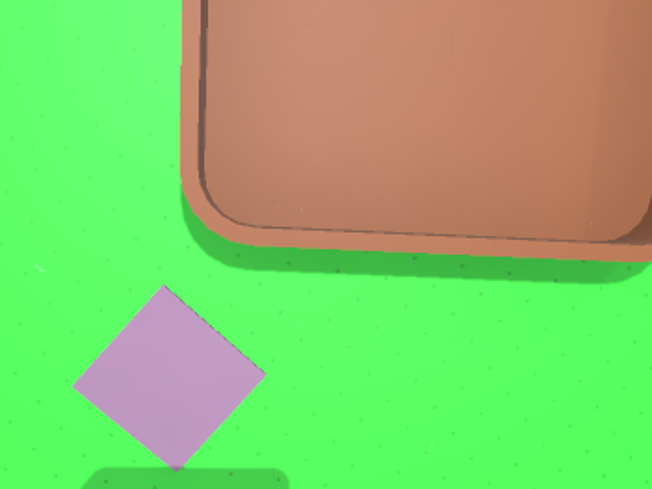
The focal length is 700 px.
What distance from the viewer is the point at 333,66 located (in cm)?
27.8

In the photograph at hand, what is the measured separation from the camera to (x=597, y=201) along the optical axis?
0.957ft

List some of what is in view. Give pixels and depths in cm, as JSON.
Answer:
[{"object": "tray", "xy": [461, 58], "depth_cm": 28.3}, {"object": "tile", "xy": [169, 378], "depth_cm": 27.8}]

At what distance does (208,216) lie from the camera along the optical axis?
244mm

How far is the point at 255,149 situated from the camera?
27.7cm

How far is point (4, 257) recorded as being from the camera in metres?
0.272
